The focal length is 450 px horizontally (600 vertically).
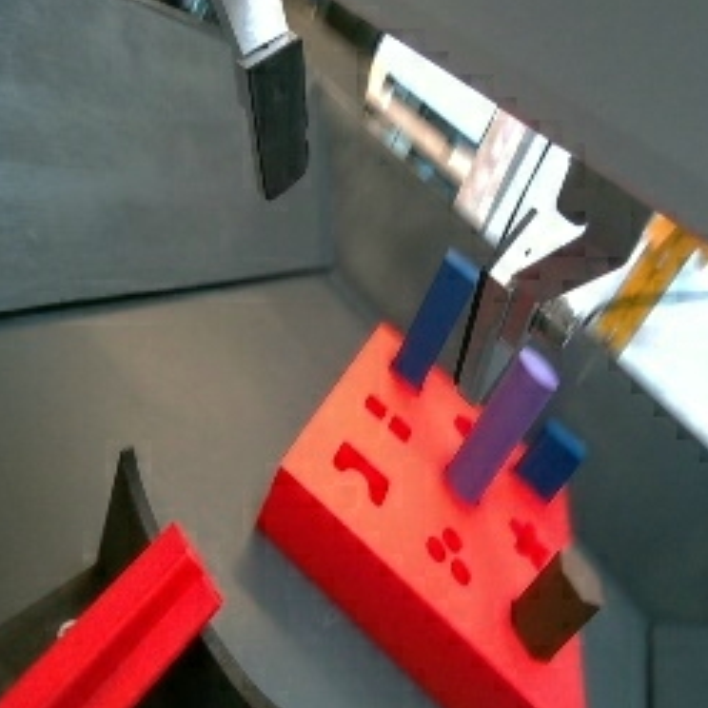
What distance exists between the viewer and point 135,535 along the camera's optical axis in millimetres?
209

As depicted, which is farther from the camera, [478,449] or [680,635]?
[680,635]

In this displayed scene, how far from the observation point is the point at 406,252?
1.920ft

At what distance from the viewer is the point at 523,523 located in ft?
1.265

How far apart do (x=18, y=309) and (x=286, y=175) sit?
27.2cm

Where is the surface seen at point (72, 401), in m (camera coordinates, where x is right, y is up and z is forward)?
(-0.192, -0.024, 0.299)

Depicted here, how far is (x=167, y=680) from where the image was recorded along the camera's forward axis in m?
0.211

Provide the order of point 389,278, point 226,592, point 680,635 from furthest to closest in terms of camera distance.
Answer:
point 389,278, point 680,635, point 226,592

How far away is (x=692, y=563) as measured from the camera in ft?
1.500

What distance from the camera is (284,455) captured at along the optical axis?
14.49 inches

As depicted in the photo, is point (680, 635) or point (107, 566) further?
point (680, 635)

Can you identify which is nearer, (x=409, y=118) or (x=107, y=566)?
(x=107, y=566)

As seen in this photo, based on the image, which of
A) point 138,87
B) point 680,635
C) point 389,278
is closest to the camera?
point 138,87

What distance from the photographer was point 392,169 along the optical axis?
1.943 ft

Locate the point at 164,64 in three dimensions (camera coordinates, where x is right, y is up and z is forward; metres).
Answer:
(-0.186, 0.213, 0.428)

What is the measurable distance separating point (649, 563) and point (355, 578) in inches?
14.44

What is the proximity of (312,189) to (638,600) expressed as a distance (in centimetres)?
53.1

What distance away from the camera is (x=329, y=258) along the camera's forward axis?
0.624 metres

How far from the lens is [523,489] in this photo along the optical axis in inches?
16.56

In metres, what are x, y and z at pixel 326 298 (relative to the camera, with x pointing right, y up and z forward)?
(-0.035, 0.054, 0.573)

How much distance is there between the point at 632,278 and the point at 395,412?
33.7 centimetres

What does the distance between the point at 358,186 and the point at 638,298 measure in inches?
14.18

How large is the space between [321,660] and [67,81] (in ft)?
1.255
